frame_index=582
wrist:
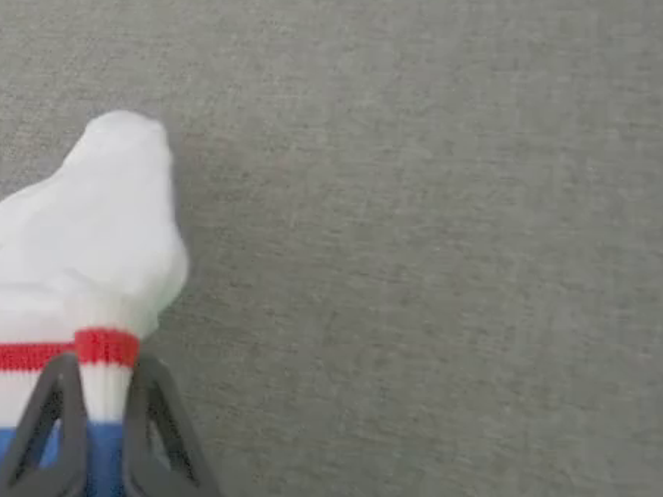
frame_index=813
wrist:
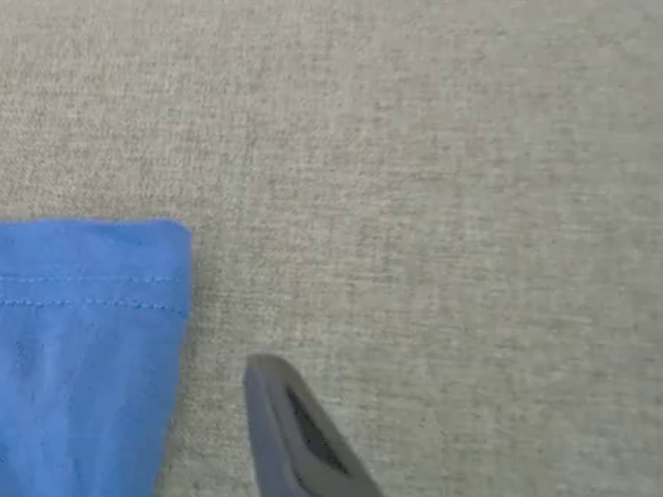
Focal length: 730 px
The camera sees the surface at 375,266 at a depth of 6.4 in.
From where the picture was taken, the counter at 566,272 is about 6.6 in away.
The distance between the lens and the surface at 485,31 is 7.8 in.
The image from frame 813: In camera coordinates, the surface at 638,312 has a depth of 6.5 in.
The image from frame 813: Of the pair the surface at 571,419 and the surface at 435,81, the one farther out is the surface at 435,81.
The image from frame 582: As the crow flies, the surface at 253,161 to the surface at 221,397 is 2.9 in.
